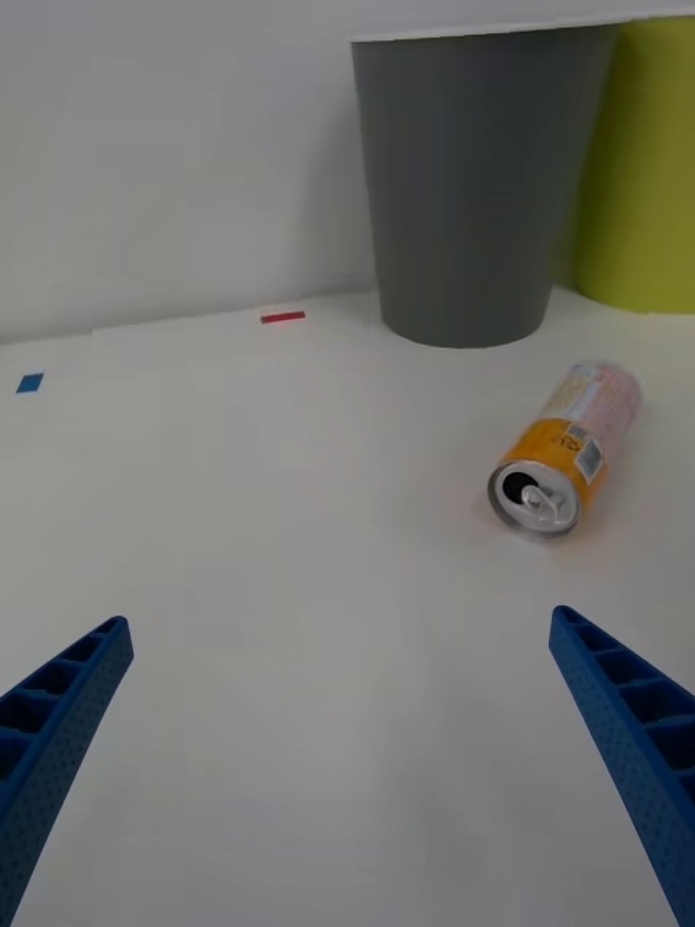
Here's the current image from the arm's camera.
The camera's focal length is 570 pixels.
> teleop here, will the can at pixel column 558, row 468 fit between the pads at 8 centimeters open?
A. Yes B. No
A.
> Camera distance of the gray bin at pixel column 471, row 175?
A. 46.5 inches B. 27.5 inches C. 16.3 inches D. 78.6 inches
C.
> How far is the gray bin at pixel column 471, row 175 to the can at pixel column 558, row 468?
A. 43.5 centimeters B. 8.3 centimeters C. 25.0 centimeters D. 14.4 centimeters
C.
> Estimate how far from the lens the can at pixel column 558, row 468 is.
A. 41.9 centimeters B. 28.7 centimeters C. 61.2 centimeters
B.
